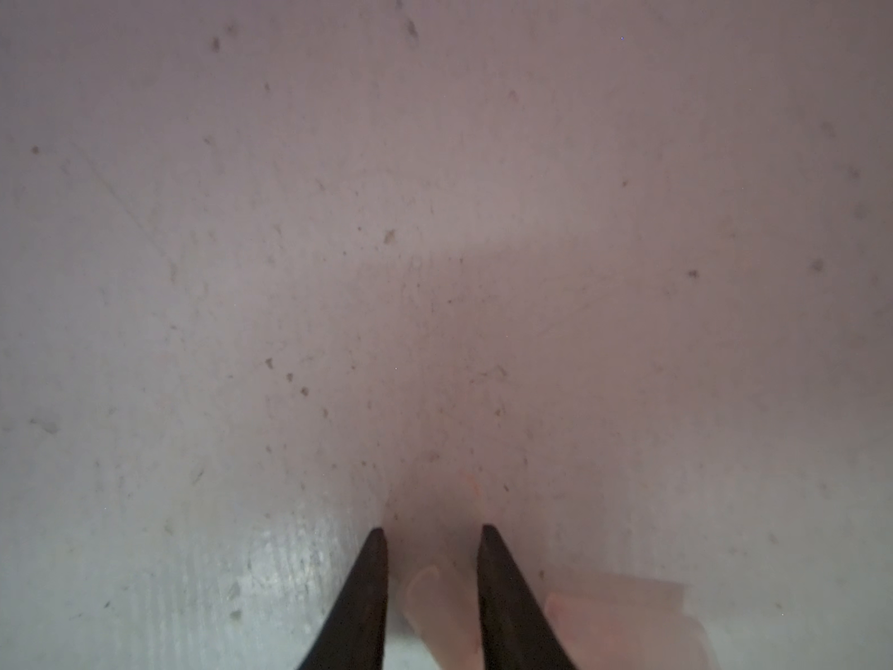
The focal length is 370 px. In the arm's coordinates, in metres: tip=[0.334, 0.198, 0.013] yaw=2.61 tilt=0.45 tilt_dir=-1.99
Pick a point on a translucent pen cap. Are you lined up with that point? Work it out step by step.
Translucent pen cap: pixel (438, 609)
Going straight down, the gripper lands at: (422, 539)
Error right in the picture ≈ 0.004 m
Error up in the picture ≈ -0.017 m
Picture right, in the arm's axes = (cos(yaw), sin(yaw)) = (cos(2.61), sin(2.61)) = (-0.862, 0.507)
Picture up, in the arm's axes = (-sin(yaw), cos(yaw)) = (-0.507, -0.862)
Move = error right * picture right + error up * picture up = 0.004 * (-0.862, 0.507) + (-0.017) * (-0.507, -0.862) = (0.005, 0.017) m
Target = tip + move = (0.334, 0.198) + (0.005, 0.017) = (0.339, 0.215) m
Length of the move = sqrt(0.005^2 + 0.017^2) = 0.018 m
Lined up (within 0.02 m)? 0.018 < 0.02, so yes
